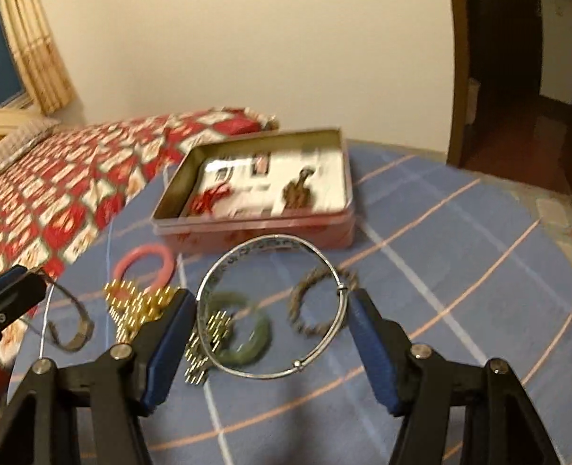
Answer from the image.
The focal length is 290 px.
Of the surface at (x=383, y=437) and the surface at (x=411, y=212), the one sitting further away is the surface at (x=411, y=212).
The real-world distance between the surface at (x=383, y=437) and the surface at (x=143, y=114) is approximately 2482 millimeters.
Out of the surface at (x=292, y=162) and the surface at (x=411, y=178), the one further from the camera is the surface at (x=292, y=162).
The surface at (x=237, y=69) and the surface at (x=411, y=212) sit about 1498 millimeters from each other.
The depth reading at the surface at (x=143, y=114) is 2009 millimeters.
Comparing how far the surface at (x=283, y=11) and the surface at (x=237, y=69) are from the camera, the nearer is the surface at (x=283, y=11).
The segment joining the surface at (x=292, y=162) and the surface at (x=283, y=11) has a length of 1183 millimeters.
